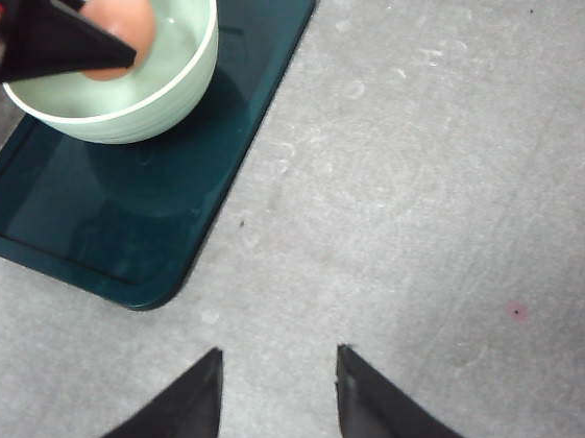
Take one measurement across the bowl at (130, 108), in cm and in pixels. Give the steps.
Physical span ≈ 10.7 cm
Edges: (51, 126), (217, 31)
Span in the image = sqrt((217 - 51)^2 + (126 - 31)^2) = 191 px
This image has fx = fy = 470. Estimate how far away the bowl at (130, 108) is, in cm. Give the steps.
Depth = focal length * physical span / span in the image = 470 * 10.7 / 191 = 26.3 cm
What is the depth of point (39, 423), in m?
0.259
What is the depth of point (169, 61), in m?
0.323
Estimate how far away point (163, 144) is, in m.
0.312
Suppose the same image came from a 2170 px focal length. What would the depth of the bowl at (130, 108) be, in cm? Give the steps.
Depth = focal length * physical span / span in the image = 2170 * 10.7 / 191 = 121.6 cm
